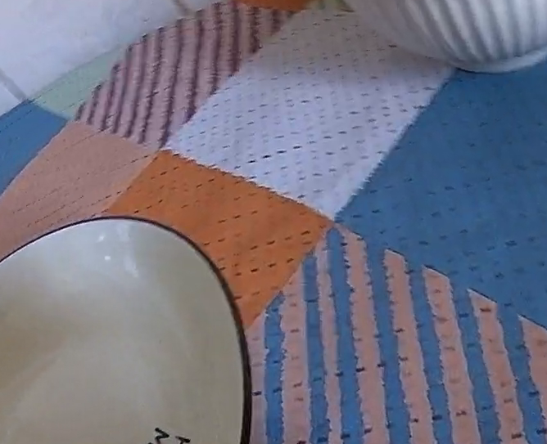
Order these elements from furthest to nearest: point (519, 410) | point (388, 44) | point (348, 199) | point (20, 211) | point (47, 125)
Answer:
point (47, 125) > point (20, 211) > point (388, 44) > point (348, 199) > point (519, 410)

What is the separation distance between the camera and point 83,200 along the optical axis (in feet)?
1.022

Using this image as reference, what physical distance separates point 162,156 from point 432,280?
0.164 m

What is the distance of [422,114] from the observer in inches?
9.27

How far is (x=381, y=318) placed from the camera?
18.1 centimetres

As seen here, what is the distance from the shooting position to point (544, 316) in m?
0.158

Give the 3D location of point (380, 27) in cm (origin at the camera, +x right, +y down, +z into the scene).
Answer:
(4.1, -7.6, 22.5)

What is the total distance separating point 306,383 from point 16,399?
10.9cm

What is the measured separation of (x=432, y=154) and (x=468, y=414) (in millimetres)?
102

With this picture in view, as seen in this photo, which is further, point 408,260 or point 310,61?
point 310,61

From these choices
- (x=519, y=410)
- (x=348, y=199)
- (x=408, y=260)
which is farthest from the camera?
(x=348, y=199)

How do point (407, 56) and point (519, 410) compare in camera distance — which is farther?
point (407, 56)

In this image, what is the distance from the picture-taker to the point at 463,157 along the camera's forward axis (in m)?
0.211

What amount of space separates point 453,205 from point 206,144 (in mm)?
131

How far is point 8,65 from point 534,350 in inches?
16.27

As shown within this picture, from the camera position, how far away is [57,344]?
208 millimetres

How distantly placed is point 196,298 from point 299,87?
0.469 ft

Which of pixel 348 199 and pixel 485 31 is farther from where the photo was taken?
pixel 348 199

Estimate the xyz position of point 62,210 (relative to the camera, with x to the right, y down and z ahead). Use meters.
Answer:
(-0.112, -0.009, 0.315)

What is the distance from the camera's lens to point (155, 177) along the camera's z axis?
0.292 meters

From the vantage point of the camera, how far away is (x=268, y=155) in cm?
25.9

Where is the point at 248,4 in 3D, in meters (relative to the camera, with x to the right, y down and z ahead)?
(-0.013, -0.142, 0.377)

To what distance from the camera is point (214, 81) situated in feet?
1.071
